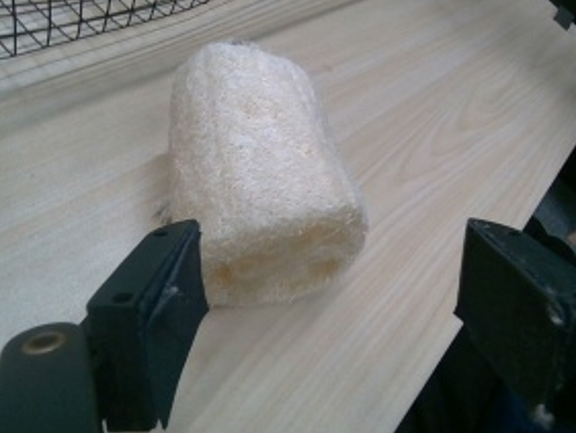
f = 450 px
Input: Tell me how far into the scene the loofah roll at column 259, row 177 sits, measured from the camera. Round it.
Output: Approx. 13cm
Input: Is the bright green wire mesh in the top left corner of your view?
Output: Yes, but it's black, not green.
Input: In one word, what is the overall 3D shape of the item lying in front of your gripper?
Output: Cylinder
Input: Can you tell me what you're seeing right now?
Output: I see a pale, fibrous loofah lying on a light wood-grain surface between my dark gripper jaws, with part of a wire mesh item at the top left.
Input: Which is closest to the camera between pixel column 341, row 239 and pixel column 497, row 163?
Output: Pixel column 341, row 239
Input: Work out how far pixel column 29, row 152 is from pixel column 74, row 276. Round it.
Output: Approx. 5cm
